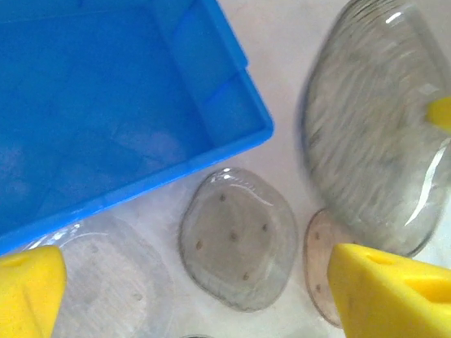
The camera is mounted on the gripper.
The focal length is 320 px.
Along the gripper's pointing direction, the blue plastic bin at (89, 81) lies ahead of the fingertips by 28 centimeters.
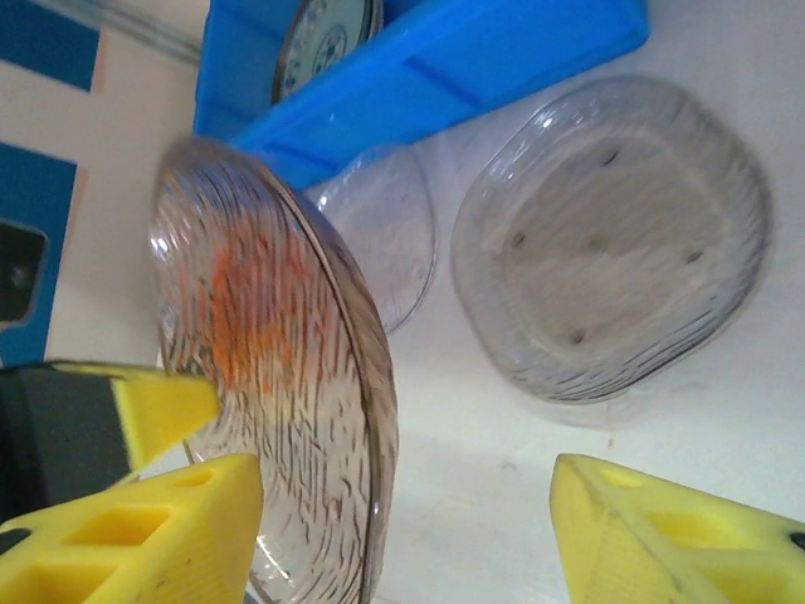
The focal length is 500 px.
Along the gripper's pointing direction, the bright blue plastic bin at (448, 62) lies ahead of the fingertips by 21 centimeters.
